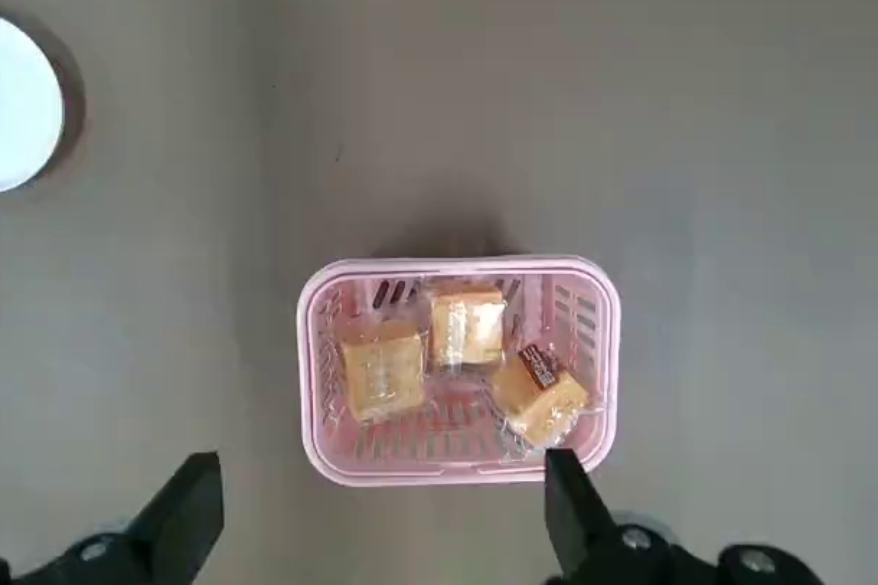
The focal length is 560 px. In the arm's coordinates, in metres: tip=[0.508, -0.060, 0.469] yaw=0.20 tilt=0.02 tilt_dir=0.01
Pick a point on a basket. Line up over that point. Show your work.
Basket: pixel (443, 444)
Spot straight below the gripper: (402, 279)
Gap right in the image ≈ 0.035 m
Gap up in the image ≈ -0.167 m
Image right, in the arm's axes = (cos(yaw), sin(yaw)) = (cos(0.20), sin(0.20)) = (0.980, 0.199)
Image up, in the arm's axes = (-sin(yaw), cos(yaw)) = (-0.199, 0.980)
Move = gap right · image right + gap up · image up = 0.035 · (0.980, 0.199) + (-0.167) · (-0.199, 0.980) = (0.068, -0.157) m
Target = tip + move = (0.508, -0.060) + (0.068, -0.157) = (0.576, -0.217) m
Length of the move = √(0.068² + (-0.157)²) = 0.171 m
Already lined up (within 0.02 m)? 0.171 ≥ 0.02, so no
